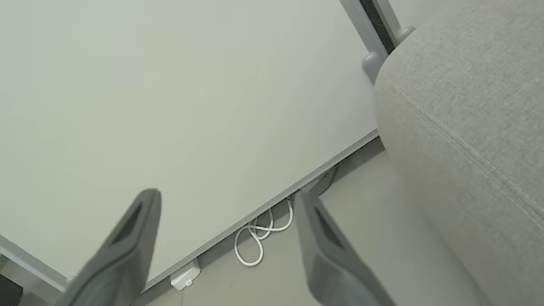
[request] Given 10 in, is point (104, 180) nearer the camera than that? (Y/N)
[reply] N
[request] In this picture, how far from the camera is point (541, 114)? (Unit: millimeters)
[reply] Roughly 243 mm
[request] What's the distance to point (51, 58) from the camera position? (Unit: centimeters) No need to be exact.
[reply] Roughly 62 cm
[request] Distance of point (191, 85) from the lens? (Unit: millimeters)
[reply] Roughly 690 mm
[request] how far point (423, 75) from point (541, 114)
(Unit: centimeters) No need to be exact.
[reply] Roughly 14 cm
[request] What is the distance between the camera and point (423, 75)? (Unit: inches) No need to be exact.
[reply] Roughly 15 in
